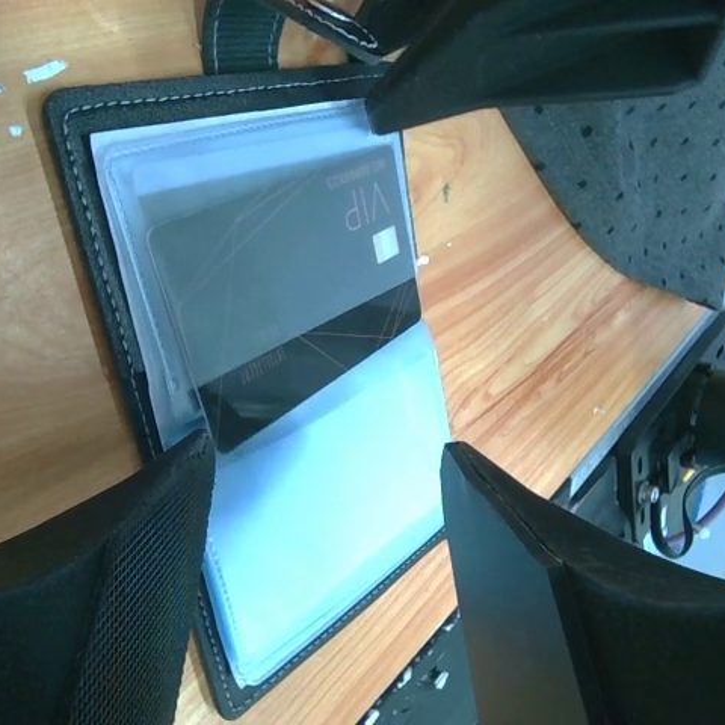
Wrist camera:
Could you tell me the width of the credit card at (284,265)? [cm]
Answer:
5.4 cm
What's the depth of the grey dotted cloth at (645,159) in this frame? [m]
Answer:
0.307 m
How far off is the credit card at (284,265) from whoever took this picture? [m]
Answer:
0.164 m
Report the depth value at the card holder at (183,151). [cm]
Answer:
14.2 cm
